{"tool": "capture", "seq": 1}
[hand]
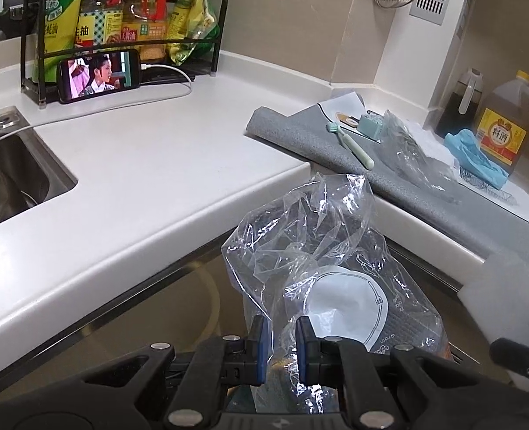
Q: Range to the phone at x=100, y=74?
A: 490mm
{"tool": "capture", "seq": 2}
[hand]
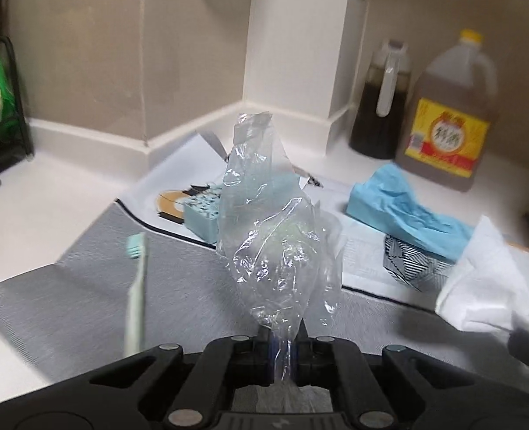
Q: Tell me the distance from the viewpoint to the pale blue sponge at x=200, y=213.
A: 289mm
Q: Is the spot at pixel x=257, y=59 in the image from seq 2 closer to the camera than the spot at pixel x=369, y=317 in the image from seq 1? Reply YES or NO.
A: NO
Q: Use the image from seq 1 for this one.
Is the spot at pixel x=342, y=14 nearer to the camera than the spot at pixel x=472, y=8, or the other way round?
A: the spot at pixel x=342, y=14
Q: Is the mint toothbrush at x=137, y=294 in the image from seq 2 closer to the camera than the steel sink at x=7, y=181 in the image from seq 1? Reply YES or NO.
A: YES
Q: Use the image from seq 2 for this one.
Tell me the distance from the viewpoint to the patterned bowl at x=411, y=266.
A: 287mm
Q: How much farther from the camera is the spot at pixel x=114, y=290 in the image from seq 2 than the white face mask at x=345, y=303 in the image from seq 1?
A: 42mm
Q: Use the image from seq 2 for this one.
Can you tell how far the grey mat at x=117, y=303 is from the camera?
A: 223mm
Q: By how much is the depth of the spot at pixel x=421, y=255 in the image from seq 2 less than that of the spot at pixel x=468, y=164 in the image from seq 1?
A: 199mm
